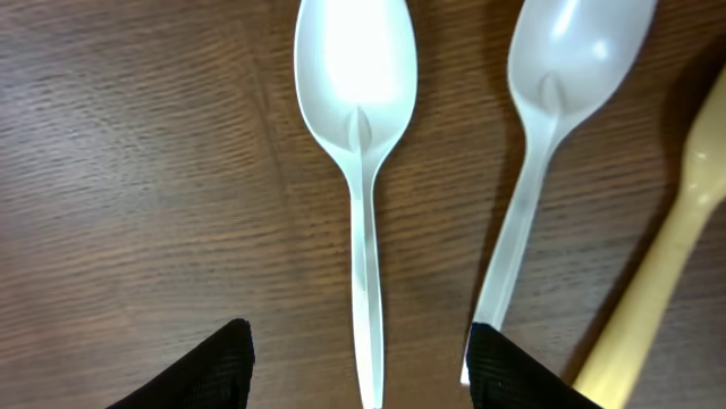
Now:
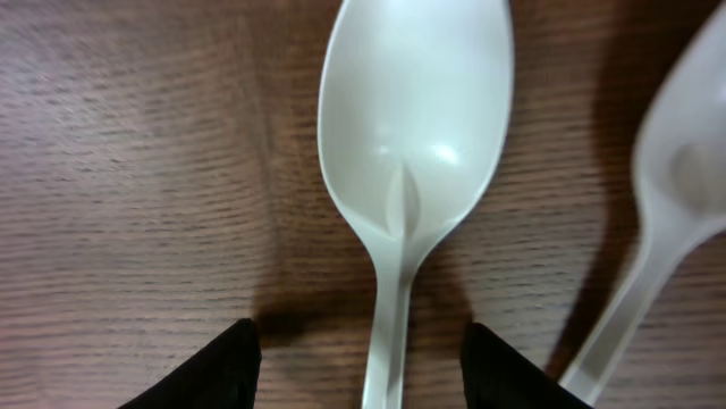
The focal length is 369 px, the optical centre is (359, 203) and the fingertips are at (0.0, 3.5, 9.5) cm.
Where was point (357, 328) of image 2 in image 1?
[342, 233]
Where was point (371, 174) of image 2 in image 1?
[335, 114]
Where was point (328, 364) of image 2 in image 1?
[324, 263]
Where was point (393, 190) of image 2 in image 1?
[352, 123]
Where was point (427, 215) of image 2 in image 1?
[376, 137]
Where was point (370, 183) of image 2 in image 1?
[335, 120]
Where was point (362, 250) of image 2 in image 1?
[338, 171]
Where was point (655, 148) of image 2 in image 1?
[518, 73]
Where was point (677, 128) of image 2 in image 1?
[530, 54]
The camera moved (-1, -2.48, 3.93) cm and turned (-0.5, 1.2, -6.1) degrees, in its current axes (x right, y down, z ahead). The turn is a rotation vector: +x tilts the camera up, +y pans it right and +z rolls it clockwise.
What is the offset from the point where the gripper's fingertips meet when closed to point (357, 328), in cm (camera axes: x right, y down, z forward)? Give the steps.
In image 1: (342, 233)
Lens distortion: small
Corrected for the turn = (342, 233) rotated by (0.5, -1.2, 6.1) degrees = (331, 227)
Disparity in y = 227 - 328 = -101 px
Pixels from centre = 227 - 203 = 24 px
Depth = (focal length · move down - pixels from centre · move ahead) / disparity = (369 · (-2.48) - 24 · 3.93) / (-101) = (-915.12 - 94.32) / (-101) = -1009.44 / (-101) = 10.0 cm
Right of the camera = (x - centre x) · depth / focal length = (357 - 359) · 10.0 / 369 = -0.1 cm
Down from the camera = (y - centre y) · depth / focal length = (328 - 203) · 10.0 / 369 = 3.4 cm
Offset = (right, down, depth) - fingertips = (-0.1, 3.4, 10.0) - (0.0, 3.5, 9.5) = (-0.1, -0.1, 0.5) cm
Between the fingers? maybe
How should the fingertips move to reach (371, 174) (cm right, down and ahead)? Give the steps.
In image 1: (335, 114)
Lens distortion: small
Corrected for the turn = (335, 114) rotated by (0.5, -1.2, 6.1) degrees = (337, 108)
Disparity in y = 108 - 174 = -66 px
Pixels from centre = 108 - 203 = -95 px
Depth = (focal length · move down - pixels from centre · move ahead) / disparity = (369 · (-2.48) - (-95) · 3.93) / (-66) = (-915.12 - (-373.35)) / (-66) = -541.77 / (-66) = 8.2 cm
Right of the camera = (x - centre x) · depth / focal length = (371 - 359) · 8.2 / 369 = 0.3 cm
Down from the camera = (y - centre y) · depth / focal length = (174 - 203) · 8.2 / 369 = -0.6 cm
Offset = (right, down, depth) - fingertips = (0.3, -0.6, 8.2) - (0.0, 3.5, 9.5) = (0.3, -4.1, -1.3) cm
Between the fingers? no
